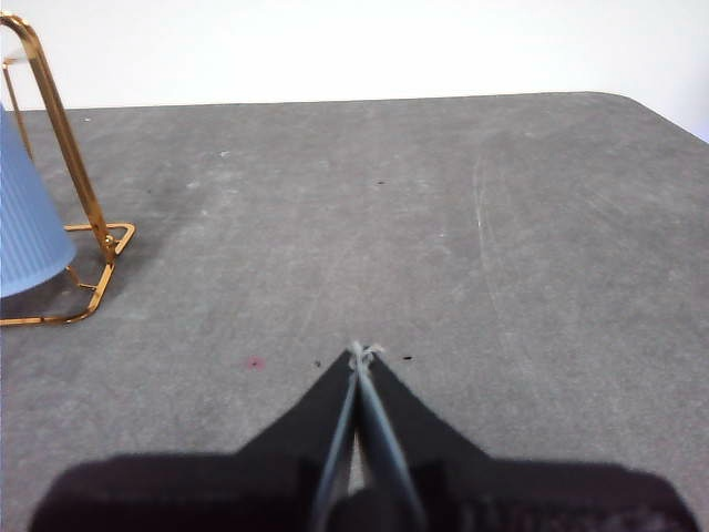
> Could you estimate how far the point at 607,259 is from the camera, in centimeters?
Estimated at 37.3 cm.
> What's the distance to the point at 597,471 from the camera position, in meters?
About 0.057 m from the camera.
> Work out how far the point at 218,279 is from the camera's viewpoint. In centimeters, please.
That's 35.7 cm.
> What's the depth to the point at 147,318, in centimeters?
Roughly 32.2 cm.
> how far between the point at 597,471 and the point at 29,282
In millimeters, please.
My estimate is 312 mm.
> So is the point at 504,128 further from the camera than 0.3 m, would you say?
Yep
